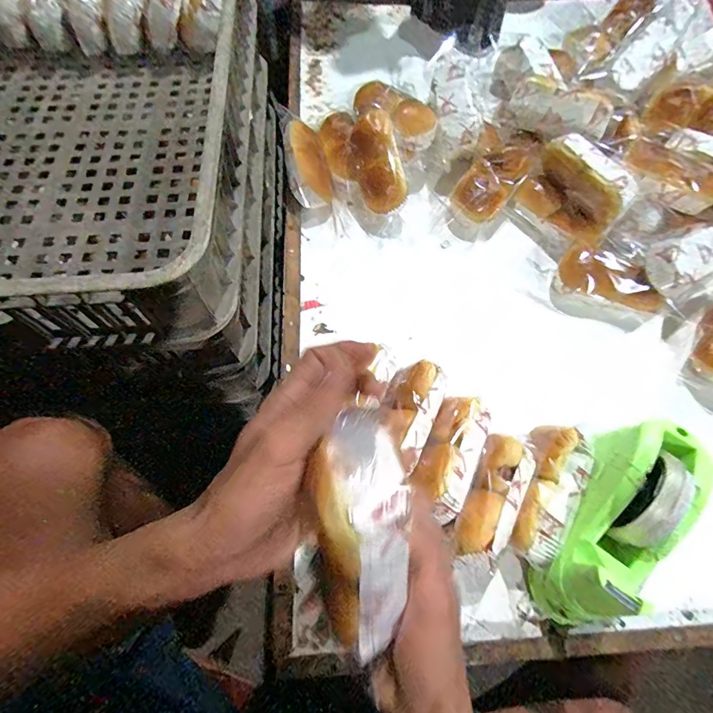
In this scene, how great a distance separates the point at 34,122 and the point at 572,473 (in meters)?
0.748

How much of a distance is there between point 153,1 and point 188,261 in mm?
422

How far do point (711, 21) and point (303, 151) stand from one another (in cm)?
73.0

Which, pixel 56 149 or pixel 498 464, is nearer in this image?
pixel 498 464

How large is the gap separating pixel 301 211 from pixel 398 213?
0.477 feet

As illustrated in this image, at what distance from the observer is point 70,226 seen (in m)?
0.423

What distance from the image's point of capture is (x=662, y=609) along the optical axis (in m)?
0.402

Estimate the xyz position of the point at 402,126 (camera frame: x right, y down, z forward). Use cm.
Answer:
(6.6, -33.3, 58.6)

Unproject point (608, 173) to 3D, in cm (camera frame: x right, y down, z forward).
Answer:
(32.3, -23.5, 52.0)

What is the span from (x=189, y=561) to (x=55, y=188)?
457mm

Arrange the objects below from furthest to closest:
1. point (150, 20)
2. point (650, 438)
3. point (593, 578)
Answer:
point (150, 20)
point (650, 438)
point (593, 578)

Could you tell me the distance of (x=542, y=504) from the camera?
39.1cm

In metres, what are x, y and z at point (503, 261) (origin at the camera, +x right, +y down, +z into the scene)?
(0.214, -0.138, 0.589)

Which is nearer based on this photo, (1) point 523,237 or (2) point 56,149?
(2) point 56,149

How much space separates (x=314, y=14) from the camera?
2.802ft

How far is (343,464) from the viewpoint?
19.2 centimetres

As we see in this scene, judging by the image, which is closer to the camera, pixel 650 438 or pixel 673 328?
pixel 650 438

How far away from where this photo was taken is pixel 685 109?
60.5 centimetres

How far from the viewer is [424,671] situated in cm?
21.6

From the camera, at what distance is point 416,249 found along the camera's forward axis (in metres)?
0.600

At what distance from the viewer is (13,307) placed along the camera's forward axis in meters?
0.307

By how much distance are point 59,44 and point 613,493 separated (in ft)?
2.673

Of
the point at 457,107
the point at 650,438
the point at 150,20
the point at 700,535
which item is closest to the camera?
the point at 650,438
